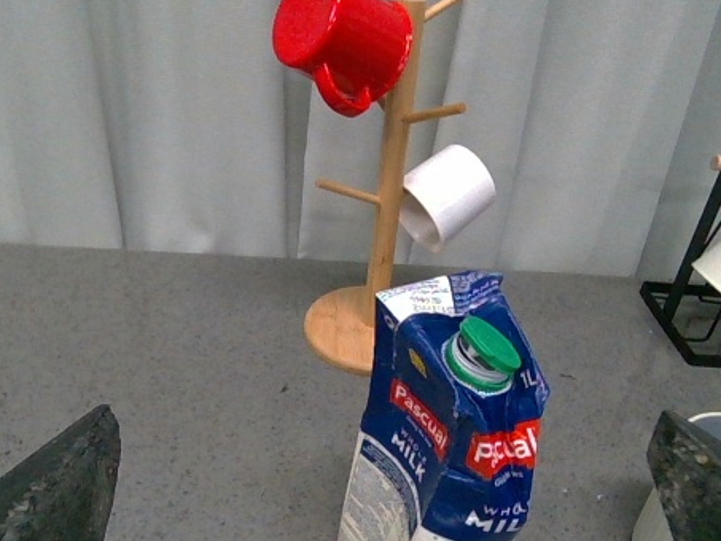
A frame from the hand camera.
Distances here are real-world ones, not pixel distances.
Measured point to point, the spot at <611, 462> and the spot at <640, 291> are 28.6 cm apart.
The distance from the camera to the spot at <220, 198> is 67.1 cm.
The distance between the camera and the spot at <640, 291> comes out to 71.5 cm.
